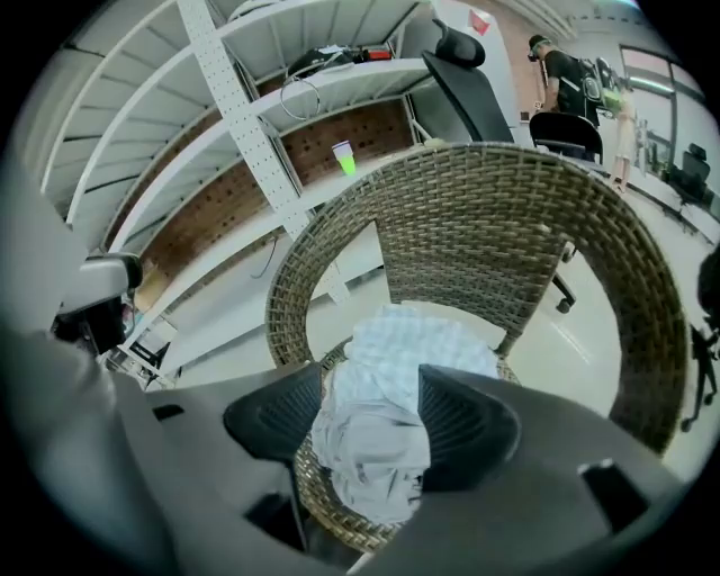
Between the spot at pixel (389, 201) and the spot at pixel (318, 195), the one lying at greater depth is the spot at pixel (318, 195).
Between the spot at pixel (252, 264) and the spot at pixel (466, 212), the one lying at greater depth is the spot at pixel (252, 264).
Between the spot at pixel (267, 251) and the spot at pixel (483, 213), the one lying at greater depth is the spot at pixel (267, 251).
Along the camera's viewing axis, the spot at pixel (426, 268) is 28 centimeters out.
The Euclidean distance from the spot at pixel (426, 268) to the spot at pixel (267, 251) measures 150 centimeters.
